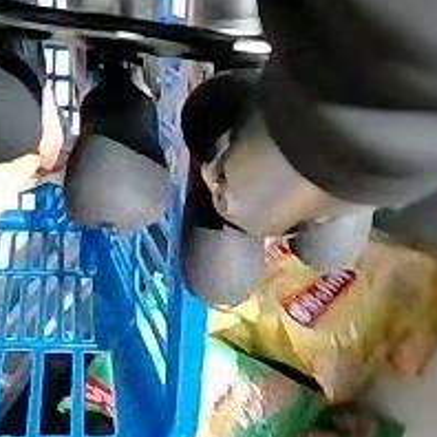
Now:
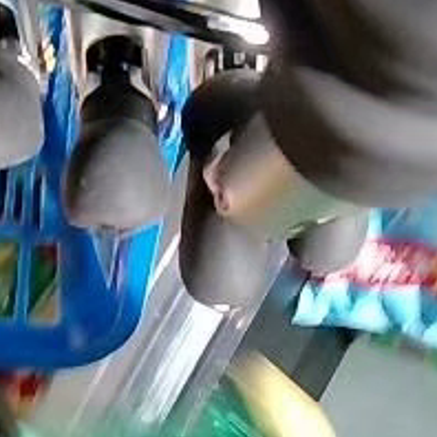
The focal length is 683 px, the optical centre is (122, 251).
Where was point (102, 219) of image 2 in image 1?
moved
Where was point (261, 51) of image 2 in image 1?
moved
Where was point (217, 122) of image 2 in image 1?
on the gripper
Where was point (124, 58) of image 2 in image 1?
on the gripper
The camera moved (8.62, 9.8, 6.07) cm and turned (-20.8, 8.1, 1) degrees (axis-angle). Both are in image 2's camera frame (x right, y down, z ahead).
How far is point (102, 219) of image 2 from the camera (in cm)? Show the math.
Match in image 1: it moved, so can't triangulate
Estimated depth ~ 11.9 cm
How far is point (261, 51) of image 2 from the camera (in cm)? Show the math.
Match in image 1: it moved, so can't triangulate
Estimated depth ~ 11.6 cm
